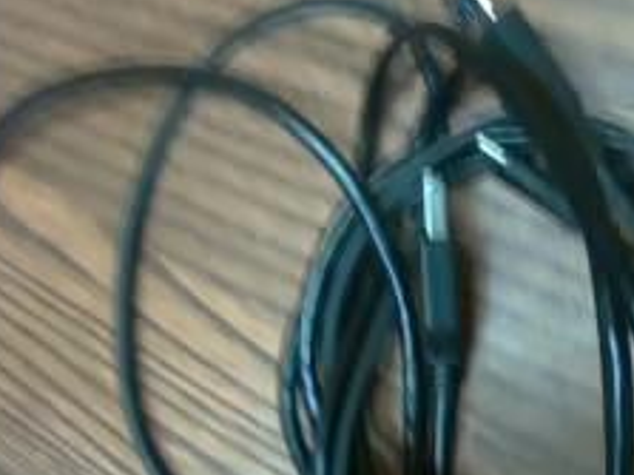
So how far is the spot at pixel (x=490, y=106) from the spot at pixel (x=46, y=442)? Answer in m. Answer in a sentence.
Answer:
The spot at pixel (x=490, y=106) and the spot at pixel (x=46, y=442) sit about 0.147m from each other.
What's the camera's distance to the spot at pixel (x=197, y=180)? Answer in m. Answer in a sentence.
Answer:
The spot at pixel (x=197, y=180) sits 0.242m from the camera.
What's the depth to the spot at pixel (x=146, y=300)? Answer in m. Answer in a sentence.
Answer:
Seen from the camera, the spot at pixel (x=146, y=300) lies at a depth of 0.247m.
